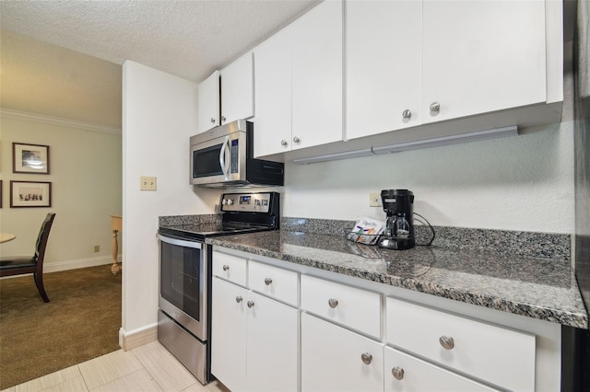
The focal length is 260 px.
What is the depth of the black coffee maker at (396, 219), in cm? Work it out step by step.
Endpoints: (396, 189), (396, 249)
True size: about 29.0 cm
Size in the image = 249 - 189 = 60 px
Depth = focal length * true size / size in the image = 260 * 29.0 / 60 = 125.7 cm
